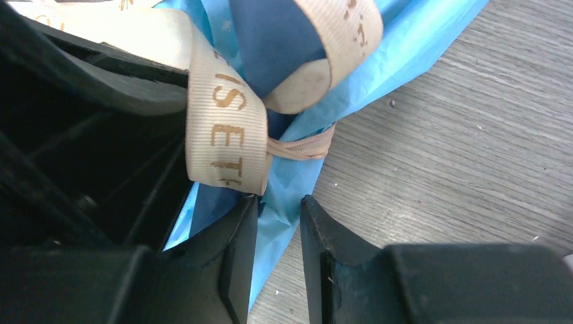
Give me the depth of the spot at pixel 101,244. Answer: Depth: 6.4 cm.
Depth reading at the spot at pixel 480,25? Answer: Depth: 13.9 cm.
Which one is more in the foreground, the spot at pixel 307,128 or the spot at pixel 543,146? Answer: The spot at pixel 307,128 is nearer the lens.
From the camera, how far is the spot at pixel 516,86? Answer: Around 14.0 cm.
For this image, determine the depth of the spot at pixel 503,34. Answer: It's about 13.8 cm away.
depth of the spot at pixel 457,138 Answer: The camera is 14.9 cm from the spot at pixel 457,138.
